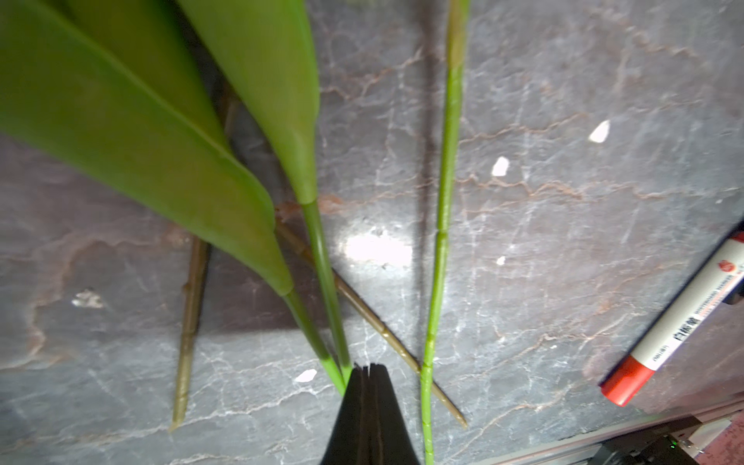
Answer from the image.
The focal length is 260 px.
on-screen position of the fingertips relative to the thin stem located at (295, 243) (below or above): below
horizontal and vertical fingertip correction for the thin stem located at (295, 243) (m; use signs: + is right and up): (-0.025, +0.044)
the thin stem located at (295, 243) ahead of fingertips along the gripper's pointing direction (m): 0.016
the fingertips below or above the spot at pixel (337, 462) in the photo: above
